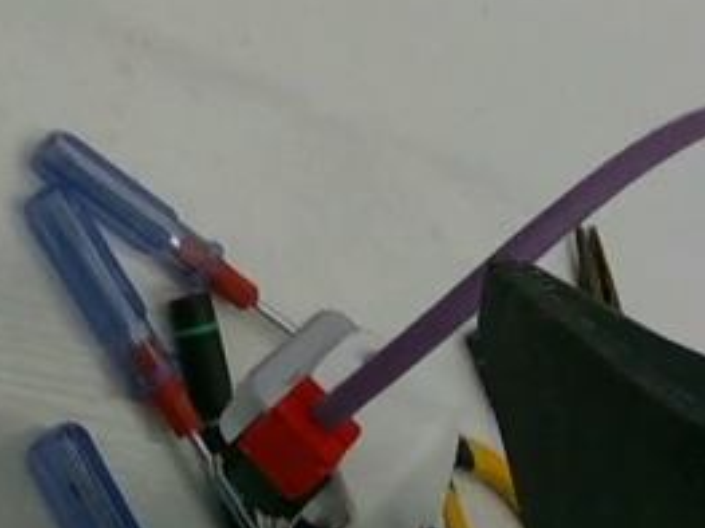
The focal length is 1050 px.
Operator: Which one is farther, camera-wise: pixel (314,175) or pixel (205,494)?
Robot: Between pixel (314,175) and pixel (205,494), the more distant from the lens is pixel (314,175).
